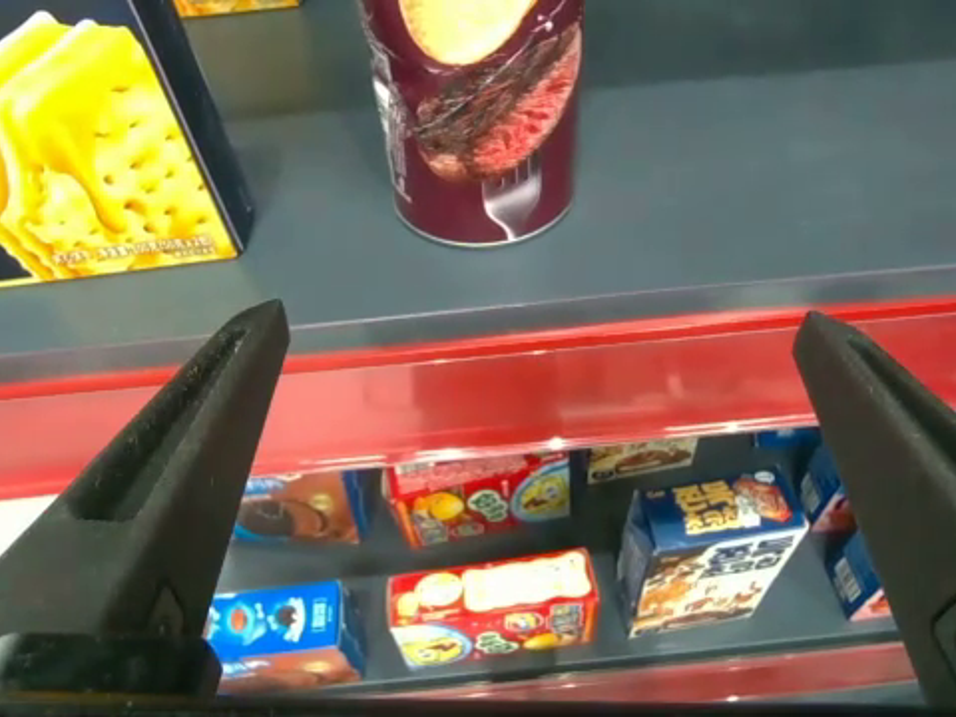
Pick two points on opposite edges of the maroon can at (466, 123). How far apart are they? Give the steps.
Physical size ≈ 5.9 cm
Edge pixels: (383, 123), (576, 123)
Size in the image = 576 - 383 = 193 px
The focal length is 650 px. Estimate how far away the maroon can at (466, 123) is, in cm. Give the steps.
Distance = focal length * physical size / size in the image = 650 * 5.9 / 193 = 19.9 cm
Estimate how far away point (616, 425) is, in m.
0.21
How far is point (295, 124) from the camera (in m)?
0.28
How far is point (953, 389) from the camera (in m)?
0.21
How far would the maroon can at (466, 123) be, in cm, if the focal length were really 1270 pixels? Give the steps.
Distance = focal length * physical size / size in the image = 1270 * 5.9 / 193 = 38.8 cm
